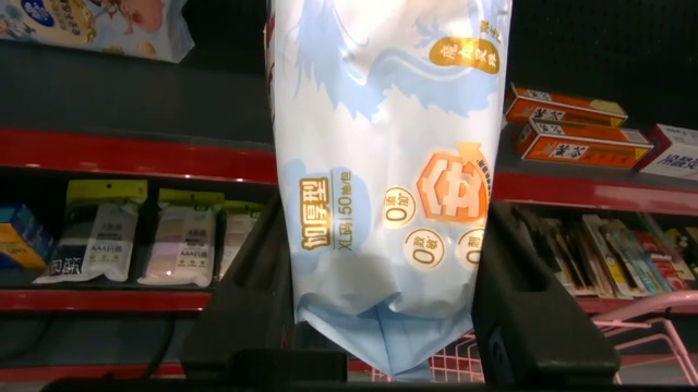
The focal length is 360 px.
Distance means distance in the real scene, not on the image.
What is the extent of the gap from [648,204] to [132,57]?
747 millimetres

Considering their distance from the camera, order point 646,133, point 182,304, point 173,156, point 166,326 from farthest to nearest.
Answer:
point 166,326
point 182,304
point 646,133
point 173,156

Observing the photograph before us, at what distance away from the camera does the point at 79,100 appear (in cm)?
39.9

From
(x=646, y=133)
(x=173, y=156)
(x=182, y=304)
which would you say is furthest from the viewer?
(x=182, y=304)

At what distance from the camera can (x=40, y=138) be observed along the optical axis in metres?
0.367

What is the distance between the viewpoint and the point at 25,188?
76.8 cm

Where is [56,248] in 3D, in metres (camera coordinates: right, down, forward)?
(-0.541, 0.096, 0.675)

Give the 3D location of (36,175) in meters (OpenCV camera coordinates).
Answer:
(-0.655, -0.048, 0.765)

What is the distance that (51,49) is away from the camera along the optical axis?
1.470 feet

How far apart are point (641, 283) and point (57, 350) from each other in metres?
1.539

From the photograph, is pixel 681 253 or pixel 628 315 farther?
pixel 681 253

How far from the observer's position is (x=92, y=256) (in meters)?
0.671

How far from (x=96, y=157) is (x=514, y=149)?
0.507m

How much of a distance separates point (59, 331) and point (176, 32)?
91.9cm

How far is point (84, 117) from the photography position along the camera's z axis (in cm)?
38.5

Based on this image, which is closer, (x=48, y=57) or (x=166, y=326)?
(x=48, y=57)

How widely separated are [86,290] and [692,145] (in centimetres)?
100.5

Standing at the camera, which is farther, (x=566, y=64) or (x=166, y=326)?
(x=166, y=326)

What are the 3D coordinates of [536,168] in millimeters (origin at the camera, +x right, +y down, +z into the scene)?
(256, -40, 474)

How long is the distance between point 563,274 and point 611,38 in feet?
1.748

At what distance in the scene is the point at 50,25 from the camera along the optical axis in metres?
0.417

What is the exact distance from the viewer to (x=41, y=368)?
899 millimetres

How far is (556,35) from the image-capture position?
2.067 ft
